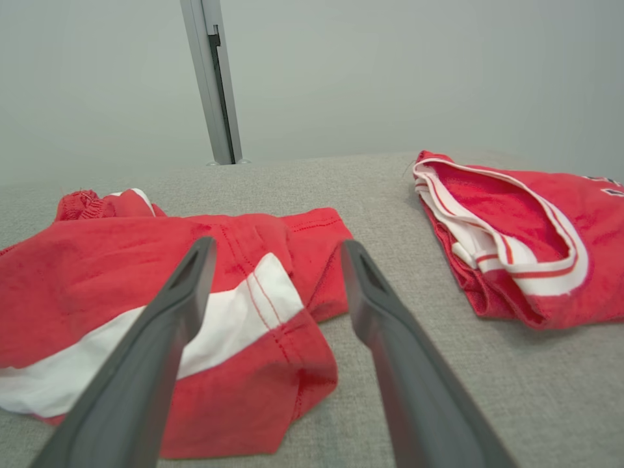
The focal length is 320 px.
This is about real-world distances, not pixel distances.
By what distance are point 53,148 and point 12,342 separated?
681 mm

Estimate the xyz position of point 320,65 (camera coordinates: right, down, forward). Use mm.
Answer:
(14, -306, 576)

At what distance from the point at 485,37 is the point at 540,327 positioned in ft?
1.936

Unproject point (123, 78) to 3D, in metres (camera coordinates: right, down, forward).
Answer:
(-0.357, -0.294, 0.560)

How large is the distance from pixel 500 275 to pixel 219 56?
57.3 cm

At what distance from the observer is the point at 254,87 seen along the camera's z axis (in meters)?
0.591

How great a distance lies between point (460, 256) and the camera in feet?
0.729

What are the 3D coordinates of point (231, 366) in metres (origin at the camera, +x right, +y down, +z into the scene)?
(-0.031, 0.051, 0.119)

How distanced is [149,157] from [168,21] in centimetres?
26.8

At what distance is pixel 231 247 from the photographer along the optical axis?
167mm

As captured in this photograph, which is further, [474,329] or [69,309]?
[474,329]

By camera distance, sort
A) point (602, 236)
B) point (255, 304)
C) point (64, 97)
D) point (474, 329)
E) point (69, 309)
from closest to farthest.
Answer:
1. point (255, 304)
2. point (69, 309)
3. point (474, 329)
4. point (602, 236)
5. point (64, 97)

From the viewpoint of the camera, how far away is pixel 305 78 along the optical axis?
0.588 m

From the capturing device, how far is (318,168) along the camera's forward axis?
1.218ft

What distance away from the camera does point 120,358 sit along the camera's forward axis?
61 millimetres

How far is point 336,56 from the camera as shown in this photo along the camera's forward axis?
569mm

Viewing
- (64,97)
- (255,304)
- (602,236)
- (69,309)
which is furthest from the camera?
(64,97)

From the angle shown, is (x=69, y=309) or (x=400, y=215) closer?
(x=69, y=309)

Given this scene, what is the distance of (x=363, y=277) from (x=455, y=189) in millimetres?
218

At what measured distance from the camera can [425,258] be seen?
0.236 metres

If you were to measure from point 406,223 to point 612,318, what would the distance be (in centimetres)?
13.6

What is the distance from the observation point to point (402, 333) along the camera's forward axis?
0.074 metres

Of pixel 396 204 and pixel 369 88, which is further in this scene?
pixel 369 88
